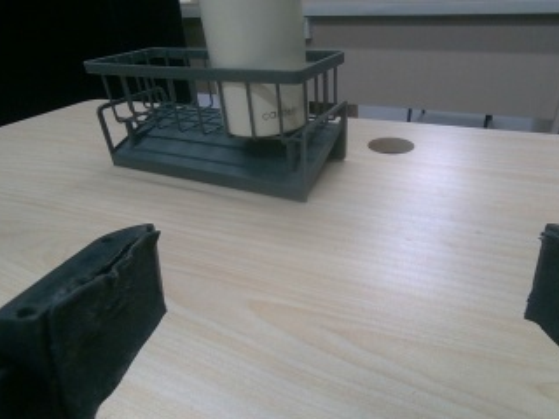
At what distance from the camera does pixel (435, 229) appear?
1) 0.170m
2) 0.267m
2)
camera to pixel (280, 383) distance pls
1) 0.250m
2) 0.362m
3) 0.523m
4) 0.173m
4)
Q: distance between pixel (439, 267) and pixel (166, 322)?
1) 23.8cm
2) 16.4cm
2)
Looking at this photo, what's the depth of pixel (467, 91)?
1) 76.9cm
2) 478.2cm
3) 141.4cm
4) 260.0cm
3)
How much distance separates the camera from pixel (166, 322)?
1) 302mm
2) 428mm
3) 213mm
3)
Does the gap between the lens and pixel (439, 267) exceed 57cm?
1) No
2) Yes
1)
